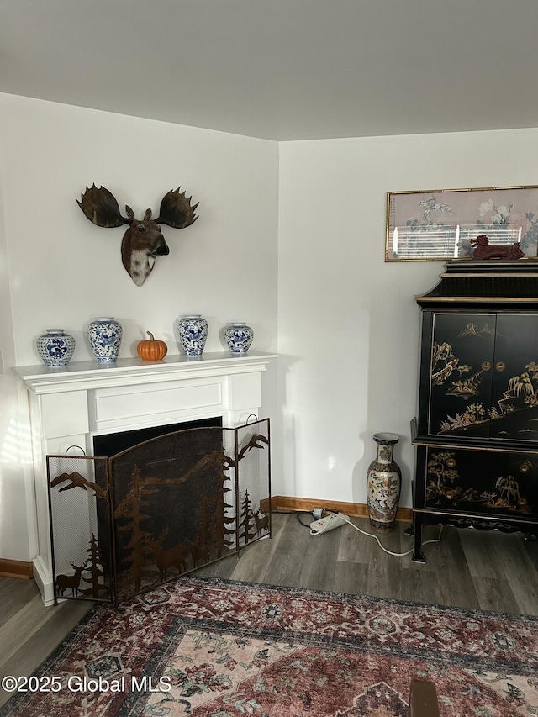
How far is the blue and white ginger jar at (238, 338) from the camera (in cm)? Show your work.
Edge pixels: (238, 322), (238, 355)
Actual span: about 19.4 cm
Span in pixels = 355 - 322 = 33 px
Focal length: about 520 px
Distance = focal length * actual span / span in pixels = 520 * 19.4 / 33 = 305.7 cm
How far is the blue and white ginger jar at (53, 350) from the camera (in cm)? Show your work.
Edge pixels: (36, 347), (75, 347)
Actual span: about 18.9 cm
Span in pixels = 75 - 36 = 39 px
Distance = focal length * actual span / span in pixels = 520 * 18.9 / 39 = 252.0 cm
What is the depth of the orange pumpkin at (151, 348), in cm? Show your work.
Edge pixels: (138, 342), (163, 359)
Actual span: about 16.1 cm
Span in pixels = sqrt((163 - 138)^2 + (359 - 342)^2) = 30 px
Distance = focal length * actual span / span in pixels = 520 * 16.1 / 30 = 279.1 cm
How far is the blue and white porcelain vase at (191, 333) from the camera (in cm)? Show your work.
Edge pixels: (193, 315), (193, 357)
Actual span: about 23.4 cm
Span in pixels = 357 - 315 = 42 px
Distance = focal length * actual span / span in pixels = 520 * 23.4 / 42 = 289.7 cm
